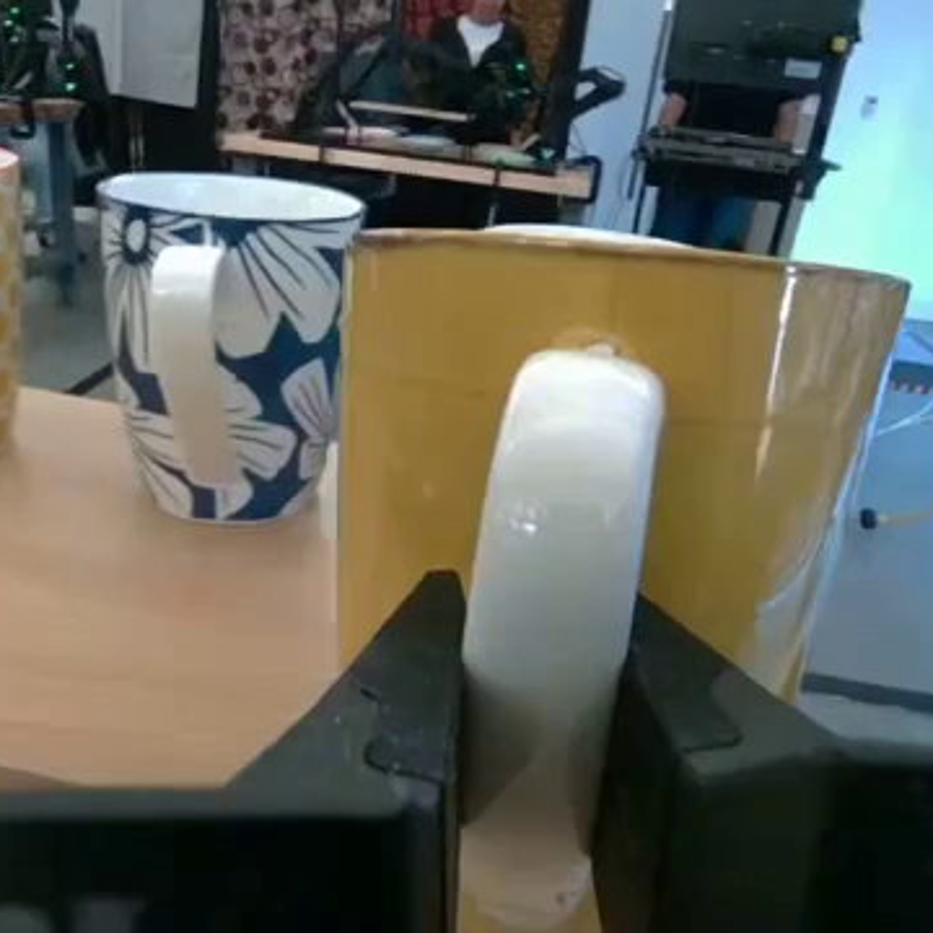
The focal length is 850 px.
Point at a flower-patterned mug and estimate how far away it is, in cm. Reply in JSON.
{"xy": [224, 244], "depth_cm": 23.3}
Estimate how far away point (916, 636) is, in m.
2.113
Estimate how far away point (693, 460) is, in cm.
10.7
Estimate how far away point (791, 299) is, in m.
0.103
